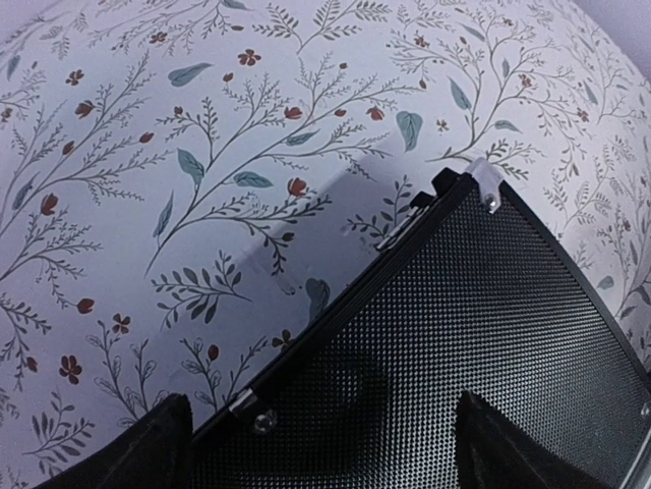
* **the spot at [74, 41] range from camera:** 21.3cm
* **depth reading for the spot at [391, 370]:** 12.0cm
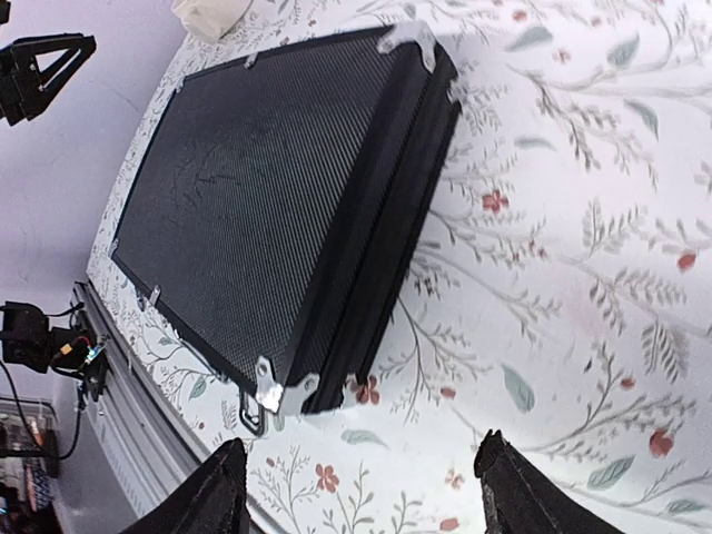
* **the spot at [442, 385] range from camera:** 17.9cm
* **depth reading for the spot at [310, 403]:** 17.0cm
